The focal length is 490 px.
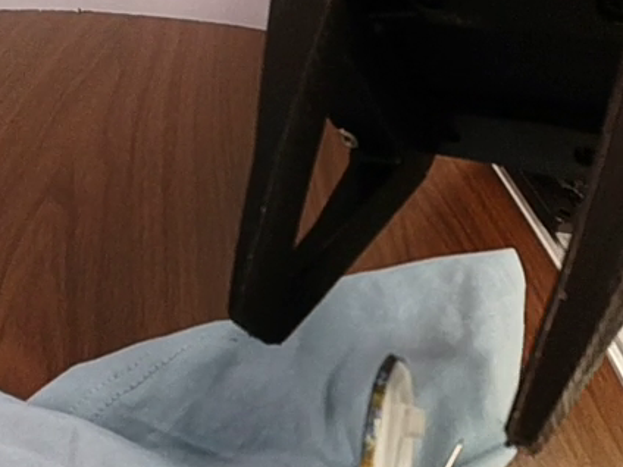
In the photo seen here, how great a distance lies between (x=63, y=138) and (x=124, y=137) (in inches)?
1.34

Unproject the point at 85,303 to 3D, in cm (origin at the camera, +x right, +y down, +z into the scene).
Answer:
(-8.8, 2.5, 17.7)

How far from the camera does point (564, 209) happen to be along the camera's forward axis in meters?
0.310

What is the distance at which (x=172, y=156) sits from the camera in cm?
25.7

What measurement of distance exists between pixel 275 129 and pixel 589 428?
19.9 cm

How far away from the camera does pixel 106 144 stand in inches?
9.88

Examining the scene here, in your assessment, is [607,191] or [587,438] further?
[587,438]

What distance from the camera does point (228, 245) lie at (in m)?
0.218

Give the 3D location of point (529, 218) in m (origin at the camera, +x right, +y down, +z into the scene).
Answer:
(0.145, -0.012, 0.307)

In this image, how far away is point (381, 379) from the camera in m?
0.078

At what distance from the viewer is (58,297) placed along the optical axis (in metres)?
0.176

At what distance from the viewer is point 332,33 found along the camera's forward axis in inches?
3.47

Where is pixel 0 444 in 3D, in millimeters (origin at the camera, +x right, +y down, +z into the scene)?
(-94, 57, 117)

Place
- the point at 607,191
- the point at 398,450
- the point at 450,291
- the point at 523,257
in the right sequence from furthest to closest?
the point at 523,257, the point at 450,291, the point at 398,450, the point at 607,191

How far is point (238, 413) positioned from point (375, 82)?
0.347 feet

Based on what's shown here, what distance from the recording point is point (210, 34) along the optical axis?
39.3 centimetres

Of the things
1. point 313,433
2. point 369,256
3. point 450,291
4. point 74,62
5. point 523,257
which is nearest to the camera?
point 313,433

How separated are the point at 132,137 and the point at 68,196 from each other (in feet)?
0.193

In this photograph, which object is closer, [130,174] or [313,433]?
[313,433]

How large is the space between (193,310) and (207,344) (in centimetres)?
3.3

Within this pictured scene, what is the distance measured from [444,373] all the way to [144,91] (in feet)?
0.826

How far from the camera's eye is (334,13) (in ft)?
0.289

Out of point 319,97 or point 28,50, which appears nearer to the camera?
point 319,97
